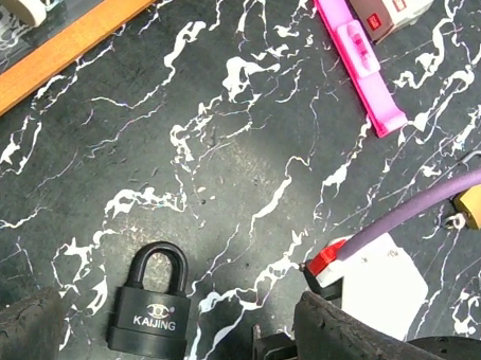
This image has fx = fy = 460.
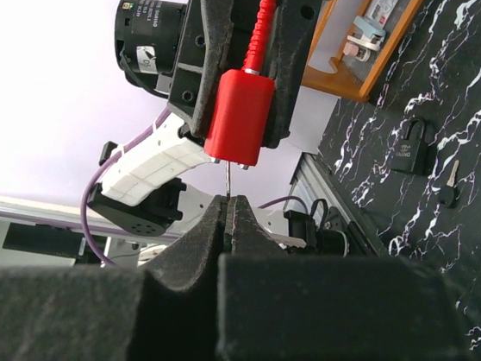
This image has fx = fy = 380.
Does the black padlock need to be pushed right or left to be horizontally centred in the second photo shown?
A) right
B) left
B

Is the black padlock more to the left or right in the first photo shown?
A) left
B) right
A

